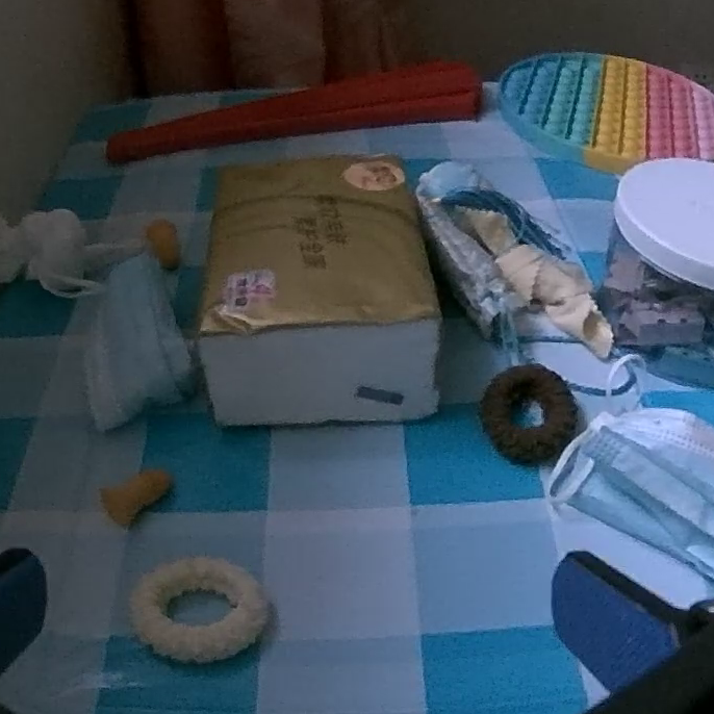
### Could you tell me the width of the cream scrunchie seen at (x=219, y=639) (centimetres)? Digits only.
4.8

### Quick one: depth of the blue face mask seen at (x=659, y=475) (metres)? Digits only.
0.254

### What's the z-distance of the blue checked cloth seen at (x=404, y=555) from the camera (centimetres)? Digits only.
27.9

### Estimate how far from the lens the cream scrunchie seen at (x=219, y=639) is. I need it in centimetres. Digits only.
24.6

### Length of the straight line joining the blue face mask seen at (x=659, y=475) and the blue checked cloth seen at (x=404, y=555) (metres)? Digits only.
0.097

